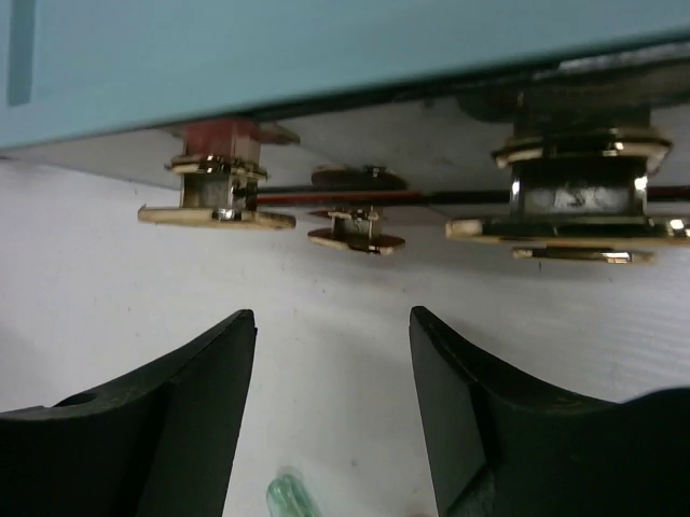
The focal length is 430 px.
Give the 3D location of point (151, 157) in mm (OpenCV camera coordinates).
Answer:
(-43, -23, 93)

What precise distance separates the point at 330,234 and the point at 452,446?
0.319ft

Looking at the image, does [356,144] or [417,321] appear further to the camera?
[417,321]

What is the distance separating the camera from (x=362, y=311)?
8.24 inches

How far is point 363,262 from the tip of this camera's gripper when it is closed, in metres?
0.065

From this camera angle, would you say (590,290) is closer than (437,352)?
No

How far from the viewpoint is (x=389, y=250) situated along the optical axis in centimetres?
15.8

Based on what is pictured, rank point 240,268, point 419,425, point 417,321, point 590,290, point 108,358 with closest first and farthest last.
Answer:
point 417,321 < point 590,290 < point 419,425 < point 240,268 < point 108,358

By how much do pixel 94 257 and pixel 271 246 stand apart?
178 millimetres

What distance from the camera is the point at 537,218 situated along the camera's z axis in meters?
0.065

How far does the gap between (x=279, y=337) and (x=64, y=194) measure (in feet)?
0.829

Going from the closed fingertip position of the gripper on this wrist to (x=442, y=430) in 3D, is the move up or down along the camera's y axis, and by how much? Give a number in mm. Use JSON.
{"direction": "down", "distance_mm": 20}

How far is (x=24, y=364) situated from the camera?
0.379 metres

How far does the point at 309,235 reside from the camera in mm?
170

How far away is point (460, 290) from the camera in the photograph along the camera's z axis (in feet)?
0.609

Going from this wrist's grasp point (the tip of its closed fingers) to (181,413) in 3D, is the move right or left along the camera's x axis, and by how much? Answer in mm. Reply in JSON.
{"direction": "left", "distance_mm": 27}

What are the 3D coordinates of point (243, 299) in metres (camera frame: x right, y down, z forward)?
(-0.061, 0.022, 0.249)

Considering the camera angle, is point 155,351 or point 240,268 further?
point 155,351

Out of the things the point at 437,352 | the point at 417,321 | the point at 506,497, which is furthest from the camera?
the point at 417,321

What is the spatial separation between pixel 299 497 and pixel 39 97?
0.210m

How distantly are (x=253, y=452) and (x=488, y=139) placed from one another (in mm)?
230

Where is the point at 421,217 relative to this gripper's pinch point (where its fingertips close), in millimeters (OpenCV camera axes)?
(32, -35, 5)

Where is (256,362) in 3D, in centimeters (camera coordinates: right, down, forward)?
(-5.2, 5.8, 24.3)

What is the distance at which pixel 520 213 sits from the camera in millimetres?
67

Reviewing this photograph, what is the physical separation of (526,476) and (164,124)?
75mm

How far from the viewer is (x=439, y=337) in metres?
0.110

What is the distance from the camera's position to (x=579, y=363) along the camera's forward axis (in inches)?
6.38
